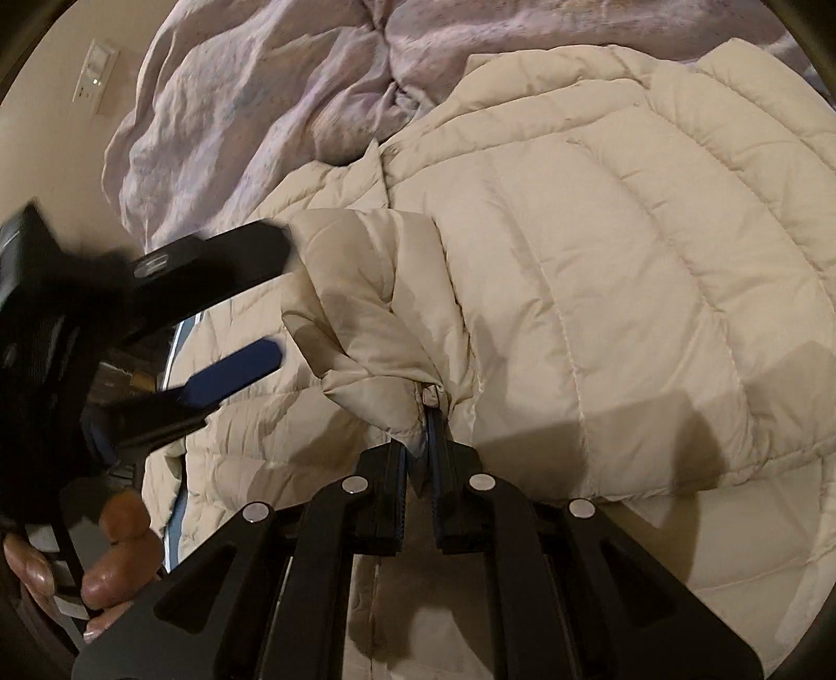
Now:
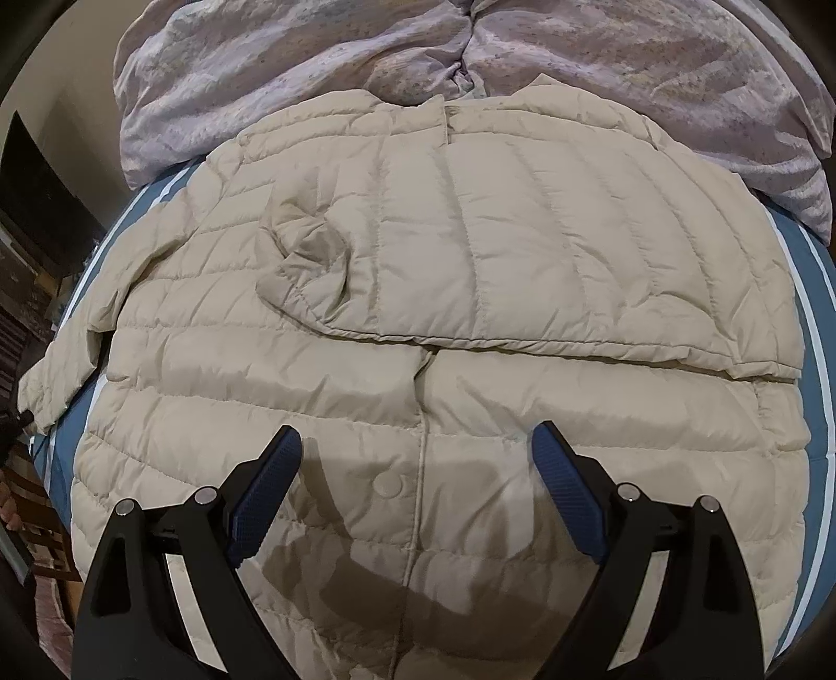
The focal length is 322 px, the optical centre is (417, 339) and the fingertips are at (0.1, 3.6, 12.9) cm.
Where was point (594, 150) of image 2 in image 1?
[561, 127]
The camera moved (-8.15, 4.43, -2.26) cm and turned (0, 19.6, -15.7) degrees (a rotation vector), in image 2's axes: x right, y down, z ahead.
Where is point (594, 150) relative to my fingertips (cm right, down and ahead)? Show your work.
Same point in image 1: (561, 127)
Lens distortion: too large to triangulate
Estimated depth ≈ 17.4 cm
Right of the camera ≈ 12.6 cm
Down from the camera ≈ -13.3 cm
From the fingertips = (right, down, depth) − fingertips = (12.6, -13.3, 17.4) − (0.1, 3.6, 12.9) = (12.5, -16.9, 4.5) cm
Would the fingertips close on that exact spot? no
